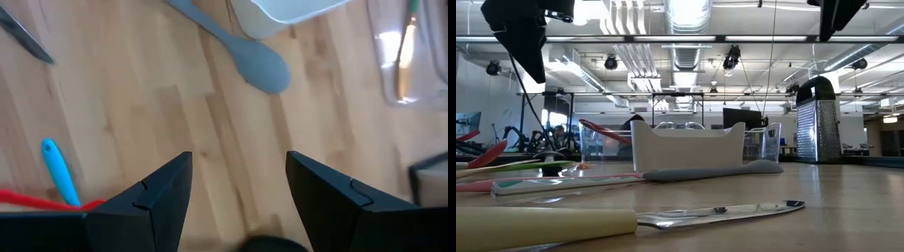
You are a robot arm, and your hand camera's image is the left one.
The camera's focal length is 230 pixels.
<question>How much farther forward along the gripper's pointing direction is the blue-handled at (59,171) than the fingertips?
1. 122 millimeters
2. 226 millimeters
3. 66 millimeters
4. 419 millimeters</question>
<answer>1</answer>
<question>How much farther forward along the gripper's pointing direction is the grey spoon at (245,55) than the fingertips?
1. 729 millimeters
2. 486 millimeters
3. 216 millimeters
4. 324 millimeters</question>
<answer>3</answer>
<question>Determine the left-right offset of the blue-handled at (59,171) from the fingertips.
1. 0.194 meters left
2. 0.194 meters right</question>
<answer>1</answer>
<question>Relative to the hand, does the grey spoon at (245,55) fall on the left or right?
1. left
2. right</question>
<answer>2</answer>
